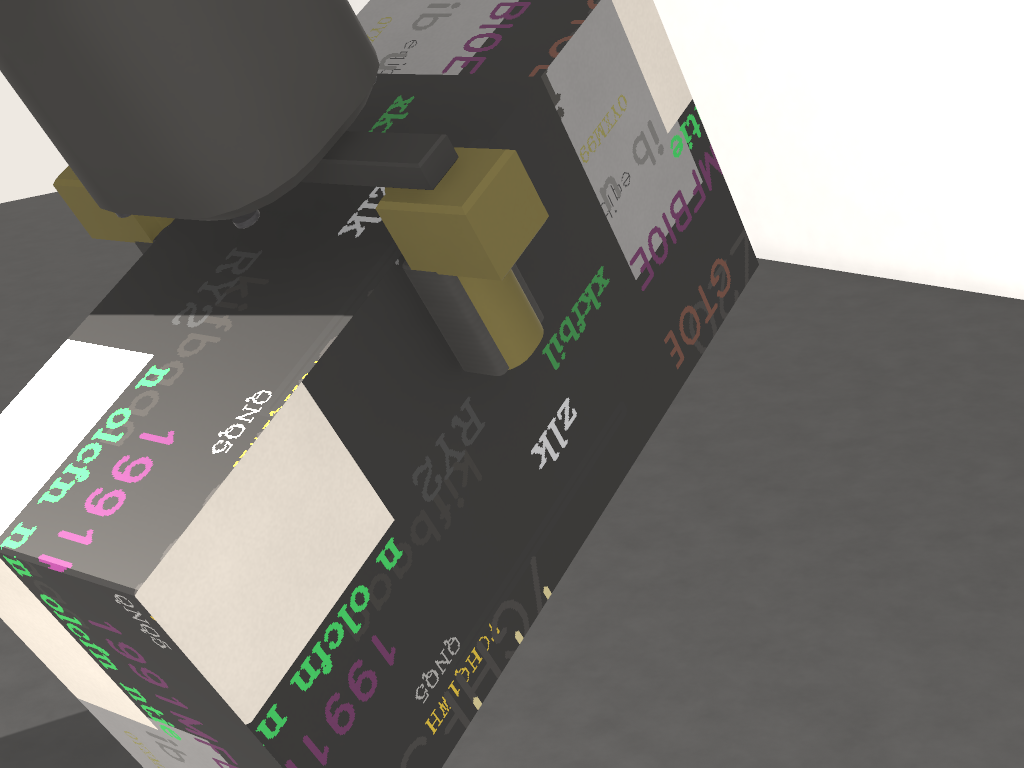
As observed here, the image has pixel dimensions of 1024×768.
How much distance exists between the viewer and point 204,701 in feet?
0.972

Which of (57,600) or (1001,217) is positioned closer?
(57,600)

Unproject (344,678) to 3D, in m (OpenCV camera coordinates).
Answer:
(-0.031, 0.054, 0.311)

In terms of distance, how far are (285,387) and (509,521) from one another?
0.227 ft

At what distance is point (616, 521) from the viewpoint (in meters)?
2.423

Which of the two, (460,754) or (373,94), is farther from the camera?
(460,754)

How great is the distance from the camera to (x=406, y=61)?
0.359 m

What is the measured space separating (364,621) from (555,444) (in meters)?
0.062

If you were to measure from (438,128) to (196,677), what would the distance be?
0.387 ft

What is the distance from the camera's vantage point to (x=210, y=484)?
0.282m

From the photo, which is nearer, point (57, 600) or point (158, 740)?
point (57, 600)

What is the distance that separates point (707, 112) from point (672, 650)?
1790 millimetres

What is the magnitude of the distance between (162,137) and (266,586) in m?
0.079

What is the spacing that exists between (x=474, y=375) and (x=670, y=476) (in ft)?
7.354

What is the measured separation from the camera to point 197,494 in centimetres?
28.2

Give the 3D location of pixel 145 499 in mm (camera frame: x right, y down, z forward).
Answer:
(-62, 20, 286)

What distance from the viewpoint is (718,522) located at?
7.800ft

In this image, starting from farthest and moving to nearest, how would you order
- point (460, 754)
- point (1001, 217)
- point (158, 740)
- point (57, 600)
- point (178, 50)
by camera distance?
point (1001, 217)
point (460, 754)
point (158, 740)
point (57, 600)
point (178, 50)

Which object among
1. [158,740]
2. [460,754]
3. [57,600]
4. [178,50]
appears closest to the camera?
[178,50]

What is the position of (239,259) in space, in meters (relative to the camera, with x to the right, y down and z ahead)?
(-0.053, -0.024, 0.329)

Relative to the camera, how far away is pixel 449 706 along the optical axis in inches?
13.23

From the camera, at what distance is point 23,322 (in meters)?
3.845

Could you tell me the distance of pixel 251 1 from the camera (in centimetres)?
28.1
